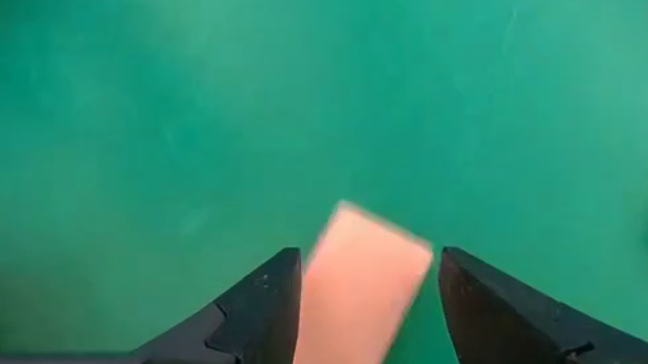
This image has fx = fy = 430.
| which farther the surface at (510, 59) or the surface at (342, 304) | the surface at (510, 59) |
| the bar at (354, 304) depth (from camera) | 0.11 m |
| depth at the surface at (203, 204) | 0.14 m |
| d(the bar at (354, 304), the surface at (621, 167)) | 0.09 m |
